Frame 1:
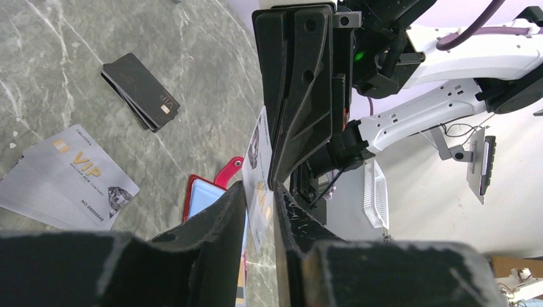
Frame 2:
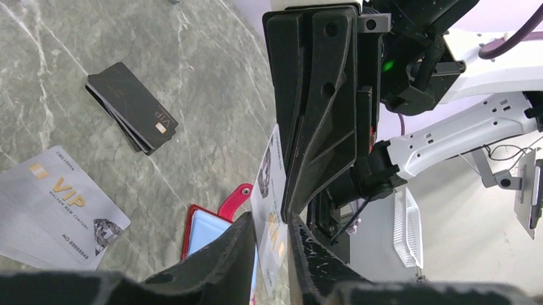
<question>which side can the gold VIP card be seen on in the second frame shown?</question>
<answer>Left.</answer>
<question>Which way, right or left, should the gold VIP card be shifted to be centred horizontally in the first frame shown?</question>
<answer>Right.</answer>
